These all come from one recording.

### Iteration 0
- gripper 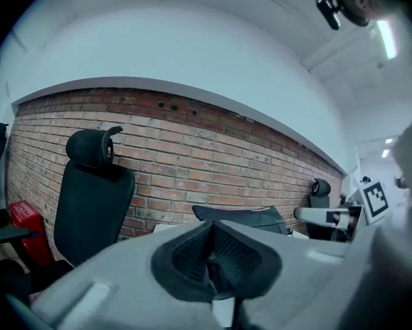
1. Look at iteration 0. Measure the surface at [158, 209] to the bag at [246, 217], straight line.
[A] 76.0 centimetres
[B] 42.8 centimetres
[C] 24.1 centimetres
[B]
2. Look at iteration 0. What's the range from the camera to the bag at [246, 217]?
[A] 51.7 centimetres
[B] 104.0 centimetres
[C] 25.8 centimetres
[C]

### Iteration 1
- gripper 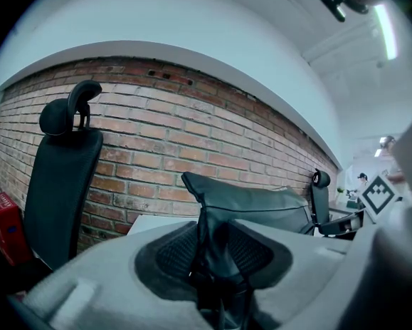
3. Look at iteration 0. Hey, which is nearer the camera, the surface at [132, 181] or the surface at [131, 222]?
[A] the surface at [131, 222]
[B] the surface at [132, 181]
[B]
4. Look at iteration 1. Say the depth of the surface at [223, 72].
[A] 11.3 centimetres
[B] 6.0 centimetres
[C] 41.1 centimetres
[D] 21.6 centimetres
[C]
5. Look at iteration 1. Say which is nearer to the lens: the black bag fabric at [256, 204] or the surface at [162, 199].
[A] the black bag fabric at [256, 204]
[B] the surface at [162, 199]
[A]
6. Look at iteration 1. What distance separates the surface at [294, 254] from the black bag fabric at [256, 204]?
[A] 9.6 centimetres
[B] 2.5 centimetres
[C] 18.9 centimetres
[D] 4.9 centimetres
[A]
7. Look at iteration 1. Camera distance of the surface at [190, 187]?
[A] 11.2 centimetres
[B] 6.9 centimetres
[A]
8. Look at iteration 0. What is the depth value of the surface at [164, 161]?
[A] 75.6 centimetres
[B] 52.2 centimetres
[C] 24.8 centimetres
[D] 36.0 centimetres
[B]
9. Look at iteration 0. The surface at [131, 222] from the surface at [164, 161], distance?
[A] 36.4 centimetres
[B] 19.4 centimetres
[A]
